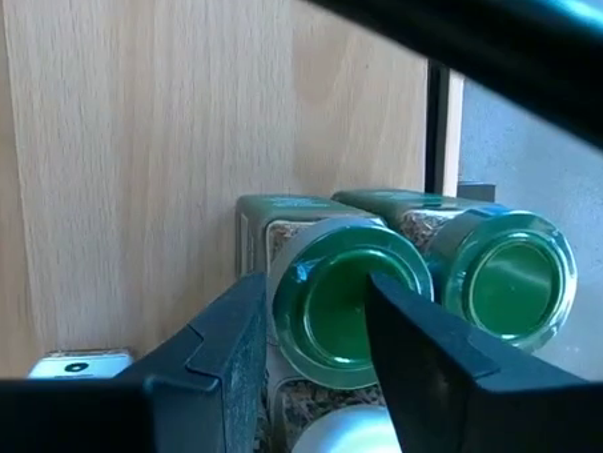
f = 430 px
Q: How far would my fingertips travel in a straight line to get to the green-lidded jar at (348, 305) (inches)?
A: The green-lidded jar at (348, 305) is 0.3 in away.
